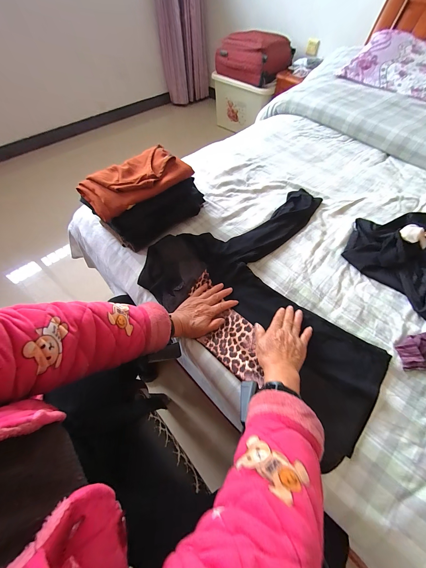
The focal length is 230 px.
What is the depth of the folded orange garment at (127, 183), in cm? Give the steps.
Opposite edges: (90, 208), (180, 159)
True size ≈ 26.8 cm
Size in the image = √((180 - 90)² + (208 - 159)²) = 102 px
Distance from the camera = focal length · true size / size in the image = 230 · 26.8 / 102 = 60.4 cm
